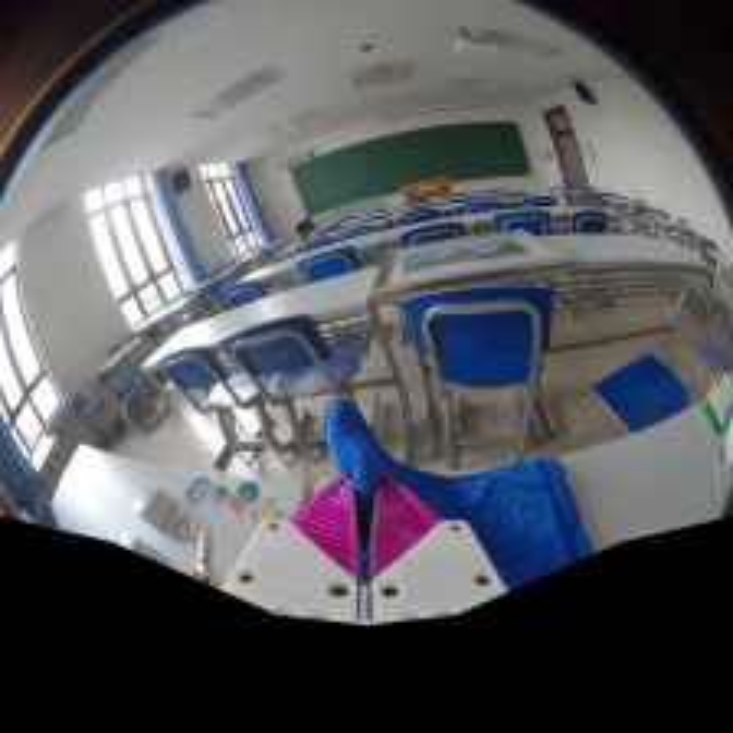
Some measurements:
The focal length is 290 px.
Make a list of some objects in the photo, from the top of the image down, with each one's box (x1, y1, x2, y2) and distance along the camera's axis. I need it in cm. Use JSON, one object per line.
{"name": "green chalkboard", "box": [291, 121, 530, 216], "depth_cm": 467.4}
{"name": "blue curtain", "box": [232, 164, 272, 249], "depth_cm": 526.5}
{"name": "blue curtain", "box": [151, 170, 206, 285], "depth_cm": 394.0}
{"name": "black speaker", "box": [173, 170, 190, 193], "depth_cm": 355.3}
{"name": "blue chair", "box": [494, 209, 550, 236], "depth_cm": 133.6}
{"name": "blue chair", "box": [399, 223, 468, 245], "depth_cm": 141.4}
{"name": "blue chair", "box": [298, 245, 360, 281], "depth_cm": 169.7}
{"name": "blue chair", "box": [223, 281, 265, 308], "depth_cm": 174.7}
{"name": "blue chair", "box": [402, 288, 556, 468], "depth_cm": 67.8}
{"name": "blue chair", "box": [223, 314, 363, 461], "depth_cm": 90.3}
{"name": "blue chair", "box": [157, 347, 295, 468], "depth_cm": 103.2}
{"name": "scissors", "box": [190, 527, 219, 589], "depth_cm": 24.1}

